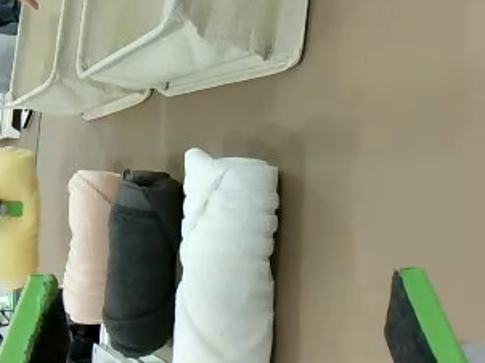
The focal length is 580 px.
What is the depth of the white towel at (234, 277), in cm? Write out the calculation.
Actual span ≈ 7.4 cm
Edge pixels: (183, 275), (271, 280)
Apparent span = √((271 − 183)² + (280 − 275)²) = 88 px
Depth = focal length × actual span ÷ apparent span = 580 × 7.4 ÷ 88 = 48.8 cm
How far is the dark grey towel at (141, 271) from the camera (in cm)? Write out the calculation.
Actual span ≈ 21.0 cm
Edge pixels: (136, 356), (149, 172)
Apparent span = √((149 − 136)² + (356 − 172)²) = 184 px
Depth = focal length × actual span ÷ apparent span = 580 × 21.0 ÷ 184 = 66.2 cm
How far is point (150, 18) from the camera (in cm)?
71.2
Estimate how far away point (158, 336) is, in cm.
61.5
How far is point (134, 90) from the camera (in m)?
0.76
